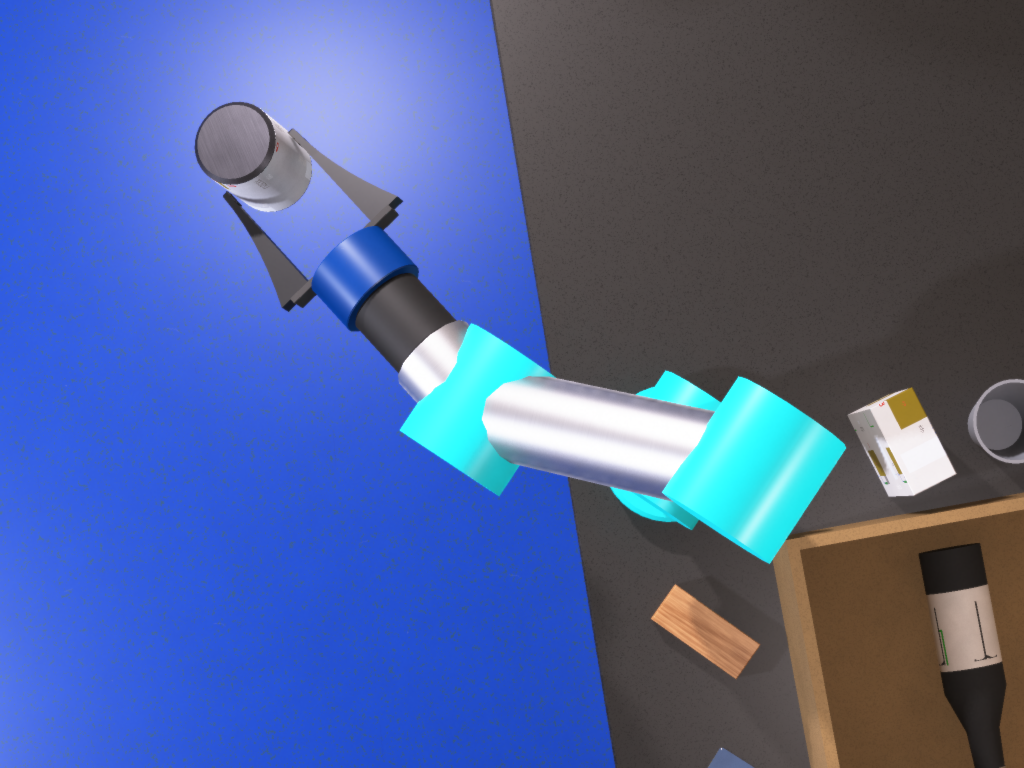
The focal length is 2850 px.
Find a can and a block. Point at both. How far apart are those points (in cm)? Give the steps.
Can: pixel (252, 157), depth ≈ 245.5 cm
Block: pixel (705, 631), depth ≈ 275.3 cm
Gap across the image ≈ 59.8 cm
Depth gap = 275.3 − 245.5 = 29.8 cm
Distance = √(gap across the image² + depth gap²) = √(59.8² + 29.8²) = 66.8 cm
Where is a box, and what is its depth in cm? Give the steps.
Location: (902, 444)
Opposite edges: (878, 399), (924, 489)
Span in pixels = √((924 − 878)² + (489 − 399)²) = 101 px
True span ≈ 9.2 cm
Distance = focal length × true span / span in pixels = 2850 × 9.2 / 101 = 259.6 cm
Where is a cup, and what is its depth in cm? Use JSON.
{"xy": [1000, 421], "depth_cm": 278.0}
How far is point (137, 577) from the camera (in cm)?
370.2
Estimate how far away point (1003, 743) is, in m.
2.766
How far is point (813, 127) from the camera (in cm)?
279.6
